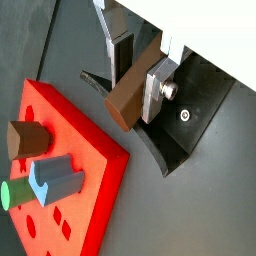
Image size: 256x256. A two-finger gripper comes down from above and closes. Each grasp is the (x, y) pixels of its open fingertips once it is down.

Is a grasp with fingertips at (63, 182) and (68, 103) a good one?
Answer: No

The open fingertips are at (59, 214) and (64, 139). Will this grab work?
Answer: Yes

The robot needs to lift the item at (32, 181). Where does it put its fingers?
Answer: [[48, 153], [74, 206]]

